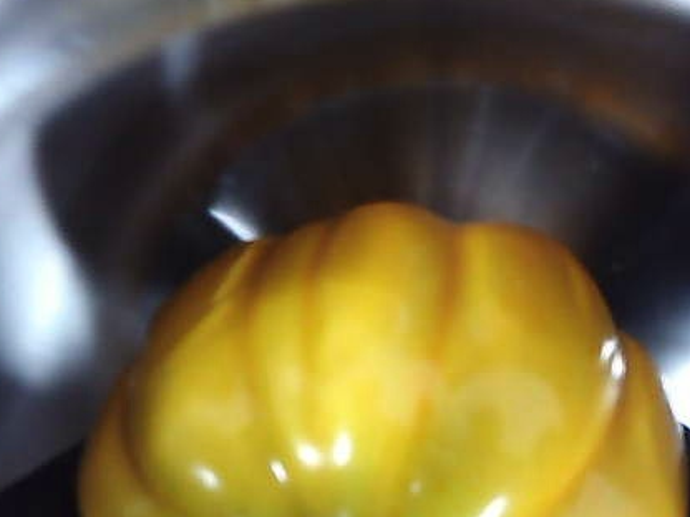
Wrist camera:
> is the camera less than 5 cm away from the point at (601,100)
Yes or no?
no
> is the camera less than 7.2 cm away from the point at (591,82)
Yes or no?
no
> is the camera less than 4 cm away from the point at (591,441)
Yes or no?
no
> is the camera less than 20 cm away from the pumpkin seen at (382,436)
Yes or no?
yes
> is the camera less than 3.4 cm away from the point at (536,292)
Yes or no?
no
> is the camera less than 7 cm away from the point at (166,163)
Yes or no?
no
